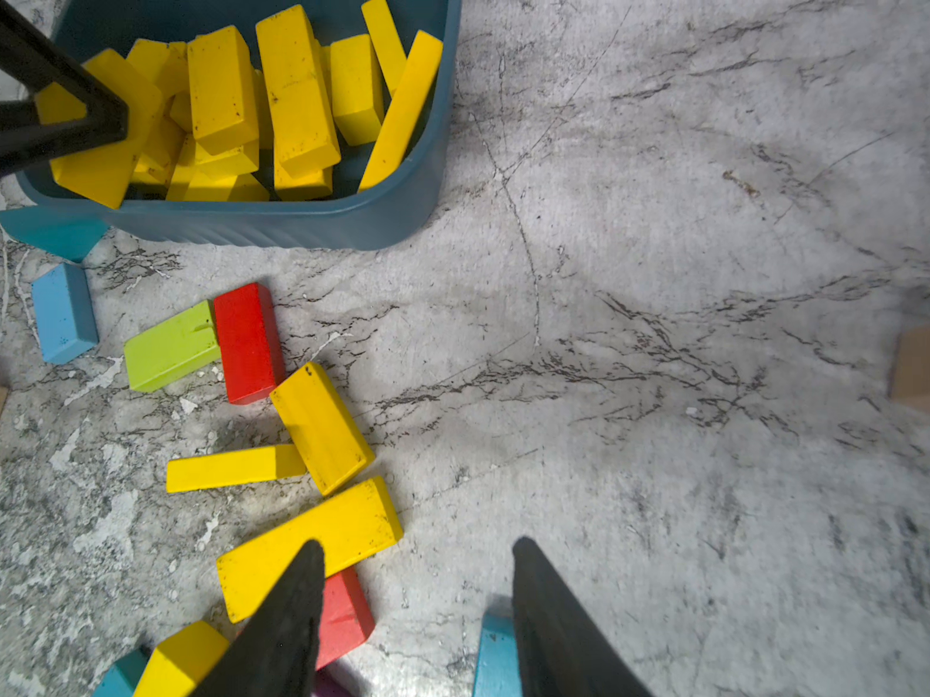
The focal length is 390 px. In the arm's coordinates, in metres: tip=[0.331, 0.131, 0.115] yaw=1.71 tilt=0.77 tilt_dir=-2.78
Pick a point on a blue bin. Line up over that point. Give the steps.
Blue bin: at (357, 221)
Going straight down, the gripper lands at: (463, 514)
Gap right in the image ≈ -0.039 m
Gap up in the image ≈ 0.119 m
Image right, in the arm's axes = (cos(yaw), sin(yaw)) = (cos(1.71), sin(1.71)) = (-0.139, 0.990)
Image up, in the arm's axes = (-sin(yaw), cos(yaw)) = (-0.990, -0.139)
Move = gap right × image right + gap up × image up = -0.039 × (-0.139, 0.990) + 0.119 × (-0.990, -0.139) = (-0.112, -0.055) m
New position = tip + move = (0.331, 0.131) + (-0.112, -0.055) = (0.219, 0.076) m
Distance to move = √((-0.112)² + (-0.055)²) = 0.125 m
Lined up to begin with (within 0.02 m)? 0.125 ≥ 0.02, so no
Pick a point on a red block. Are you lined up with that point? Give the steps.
Red block: at (251, 353)
Going straight down, the gripper lands at: (463, 514)
Gap right in the image ≈ -0.115 m
Gap up in the image ≈ 0.076 m
Image right, in the arm's axes = (cos(yaw), sin(yaw)) = (cos(1.71), sin(1.71)) = (-0.139, 0.990)
Image up, in the arm's axes = (-sin(yaw), cos(yaw)) = (-0.990, -0.139)
Move = gap right × image right + gap up × image up = -0.115 × (-0.139, 0.990) + 0.076 × (-0.990, -0.139) = (-0.059, -0.124) m
New position = tip + move = (0.331, 0.131) + (-0.059, -0.124) = (0.272, 0.007) m
Distance to move = √((-0.059)² + (-0.124)²) = 0.137 m
Lined up (within 0.02 m)? 0.137 ≥ 0.02, so no
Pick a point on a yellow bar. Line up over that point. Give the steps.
Yellow bar: at (352, 523)
Going straight down, the gripper lands at: (463, 514)
Gap right in the image ≈ -0.051 m
Gap up in the image ≈ -0.004 m
Image right, in the arm's axes = (cos(yaw), sin(yaw)) = (cos(1.71), sin(1.71)) = (-0.139, 0.990)
Image up, in the arm's axes = (-sin(yaw), cos(yaw)) = (-0.990, -0.139)
Move = gap right × image right + gap up × image up = -0.051 × (-0.139, 0.990) + (-0.004) × (-0.990, -0.139) = (0.011, -0.050) m
New position = tip + move = (0.331, 0.131) + (0.011, -0.050) = (0.342, 0.081) m
Distance to move = √(0.011² + (-0.050)²) = 0.051 m
Lined up to begin with (within 0.02 m)? 0.051 ≥ 0.02, so no
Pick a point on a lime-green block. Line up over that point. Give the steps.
Lime-green block: at (176, 347)
Going straight down, the gripper lands at: (463, 514)
Gap right in the image ≈ -0.163 m
Gap up in the image ≈ 0.080 m
Image right, in the arm's axes = (cos(yaw), sin(yaw)) = (cos(1.71), sin(1.71)) = (-0.139, 0.990)
Image up, in the arm's axes = (-sin(yaw), cos(yaw)) = (-0.990, -0.139)
Move = gap right × image right + gap up × image up = -0.163 × (-0.139, 0.990) + 0.080 × (-0.990, -0.139) = (-0.057, -0.172) m
New position = tip + move = (0.331, 0.131) + (-0.057, -0.172) = (0.274, -0.041) m
Distance to move = √((-0.057)² + (-0.172)²) = 0.181 m
Lined up to begin with (within 0.02 m)? 0.181 ≥ 0.02, so no
